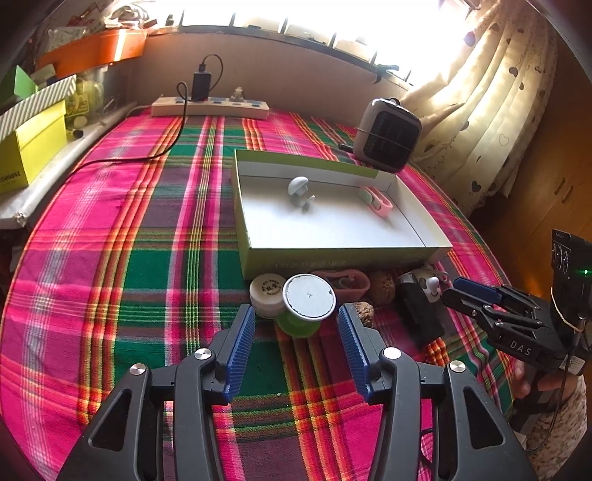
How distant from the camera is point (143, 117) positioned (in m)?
0.33

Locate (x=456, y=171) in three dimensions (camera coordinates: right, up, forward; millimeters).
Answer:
(608, 306, 671)

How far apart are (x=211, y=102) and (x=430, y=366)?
1.698 ft

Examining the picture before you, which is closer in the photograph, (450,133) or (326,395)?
(326,395)

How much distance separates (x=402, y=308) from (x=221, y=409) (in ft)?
0.54

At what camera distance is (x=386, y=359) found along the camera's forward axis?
72 millimetres

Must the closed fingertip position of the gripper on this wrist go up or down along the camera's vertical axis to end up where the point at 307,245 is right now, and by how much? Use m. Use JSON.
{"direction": "up", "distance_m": 0.040}

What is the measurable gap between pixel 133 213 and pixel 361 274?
0.714 ft

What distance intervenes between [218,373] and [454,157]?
0.95 m

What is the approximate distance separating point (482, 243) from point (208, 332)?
0.52 m

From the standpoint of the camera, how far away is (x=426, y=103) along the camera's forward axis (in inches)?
19.94

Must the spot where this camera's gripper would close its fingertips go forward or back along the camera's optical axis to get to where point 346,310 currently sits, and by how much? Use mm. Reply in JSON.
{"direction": "back", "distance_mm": 22}

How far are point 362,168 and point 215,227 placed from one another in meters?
0.21

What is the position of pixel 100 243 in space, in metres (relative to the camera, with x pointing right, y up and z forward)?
(-0.170, 0.007, 0.144)

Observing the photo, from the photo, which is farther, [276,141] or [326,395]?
[276,141]

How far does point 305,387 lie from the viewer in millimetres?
128

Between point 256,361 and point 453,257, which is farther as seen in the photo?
point 453,257

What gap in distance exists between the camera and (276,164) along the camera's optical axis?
0.837ft

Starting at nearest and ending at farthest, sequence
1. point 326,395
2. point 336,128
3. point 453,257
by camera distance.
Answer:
point 326,395 → point 453,257 → point 336,128

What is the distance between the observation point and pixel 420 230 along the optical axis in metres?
0.28

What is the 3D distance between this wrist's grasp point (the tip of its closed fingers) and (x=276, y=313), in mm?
18

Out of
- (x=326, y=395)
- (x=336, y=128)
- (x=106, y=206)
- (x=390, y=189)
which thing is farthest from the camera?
(x=336, y=128)

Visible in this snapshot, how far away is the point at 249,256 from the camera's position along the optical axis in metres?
0.15

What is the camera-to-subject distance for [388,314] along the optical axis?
18.4 centimetres

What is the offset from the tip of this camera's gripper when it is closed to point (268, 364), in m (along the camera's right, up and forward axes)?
(-0.018, -0.037, 0.002)

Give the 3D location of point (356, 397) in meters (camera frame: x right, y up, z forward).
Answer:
(0.041, -0.100, 0.129)

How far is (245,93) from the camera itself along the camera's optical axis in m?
0.49
